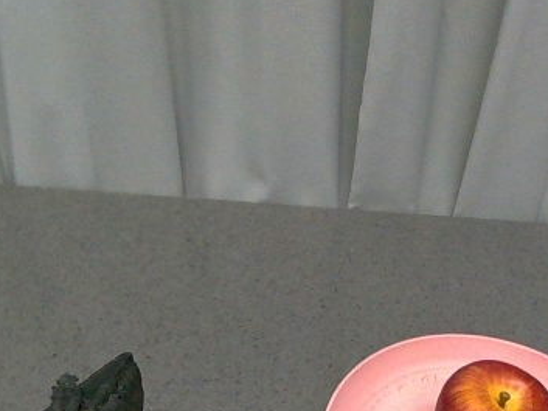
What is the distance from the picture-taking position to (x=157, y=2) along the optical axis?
2.190ft

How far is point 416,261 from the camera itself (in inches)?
25.27

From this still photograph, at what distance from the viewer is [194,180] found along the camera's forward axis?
2.514 ft

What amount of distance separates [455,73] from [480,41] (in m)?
0.041

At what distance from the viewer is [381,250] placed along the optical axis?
26.00 inches

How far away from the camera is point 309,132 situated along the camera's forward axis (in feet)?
2.322

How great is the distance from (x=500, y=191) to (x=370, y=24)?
24.0cm

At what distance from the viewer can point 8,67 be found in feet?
2.351

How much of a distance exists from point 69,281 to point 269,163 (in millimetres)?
259

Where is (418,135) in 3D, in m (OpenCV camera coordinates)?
(0.161, -0.077, 0.688)

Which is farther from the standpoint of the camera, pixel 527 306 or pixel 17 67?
pixel 17 67

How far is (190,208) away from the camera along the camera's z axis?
2.427 ft

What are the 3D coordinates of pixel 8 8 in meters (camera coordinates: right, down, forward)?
(-0.270, -0.200, 0.684)

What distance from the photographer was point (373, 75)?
656 mm

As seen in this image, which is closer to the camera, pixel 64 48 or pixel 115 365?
pixel 115 365

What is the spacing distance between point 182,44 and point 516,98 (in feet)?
1.182

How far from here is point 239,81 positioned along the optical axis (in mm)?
694

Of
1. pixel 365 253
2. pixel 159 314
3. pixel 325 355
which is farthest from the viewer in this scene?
pixel 365 253

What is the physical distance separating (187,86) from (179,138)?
2.54 inches

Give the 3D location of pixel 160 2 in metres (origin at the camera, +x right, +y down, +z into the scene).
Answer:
(-0.114, -0.206, 0.668)

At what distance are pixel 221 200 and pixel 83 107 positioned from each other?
18.5 centimetres

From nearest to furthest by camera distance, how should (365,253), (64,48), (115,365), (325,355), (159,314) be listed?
(115,365), (325,355), (159,314), (365,253), (64,48)

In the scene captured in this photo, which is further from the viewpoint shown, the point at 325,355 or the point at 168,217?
the point at 168,217
